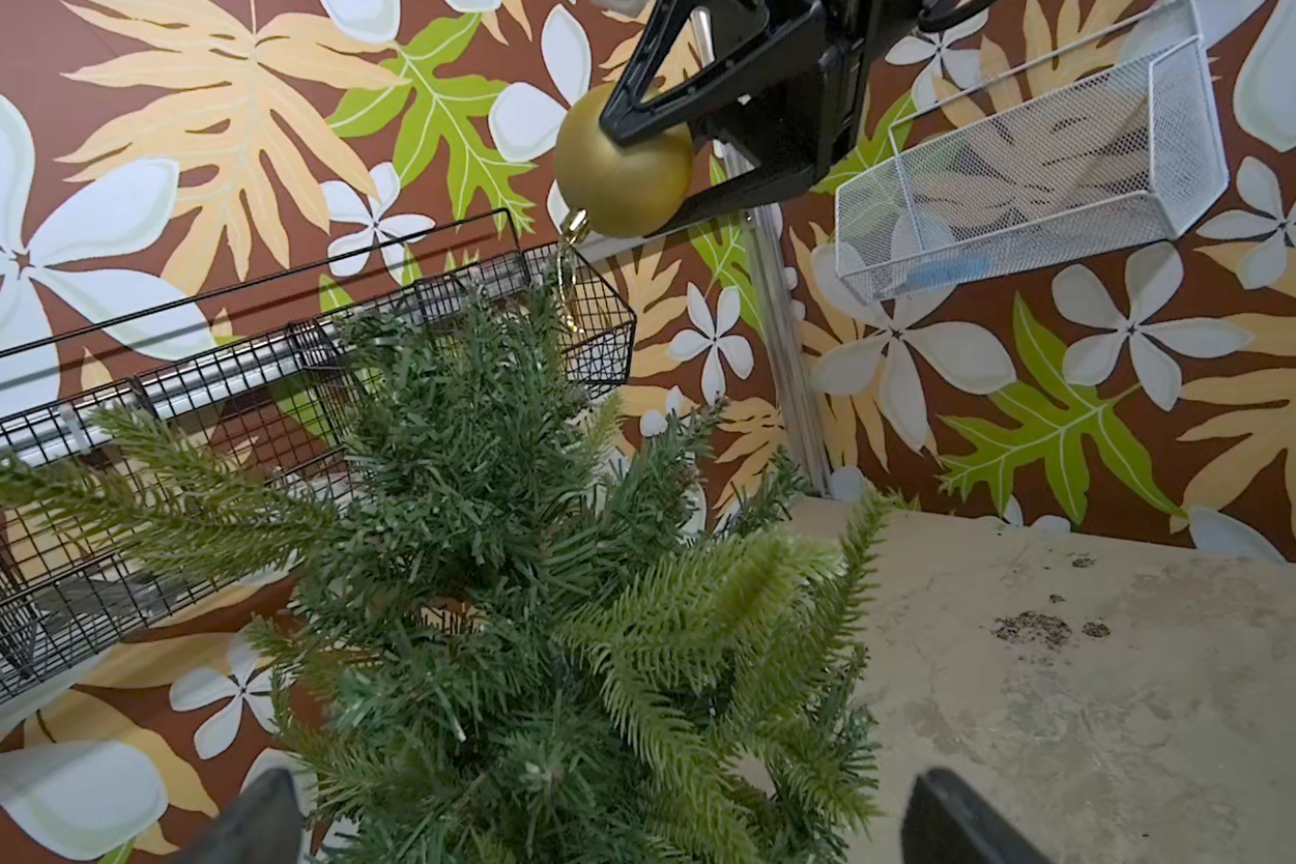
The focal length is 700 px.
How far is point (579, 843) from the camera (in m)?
0.243
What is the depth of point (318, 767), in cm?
28.9
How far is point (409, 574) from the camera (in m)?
0.261
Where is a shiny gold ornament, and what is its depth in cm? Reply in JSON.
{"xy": [627, 184], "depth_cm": 26.7}
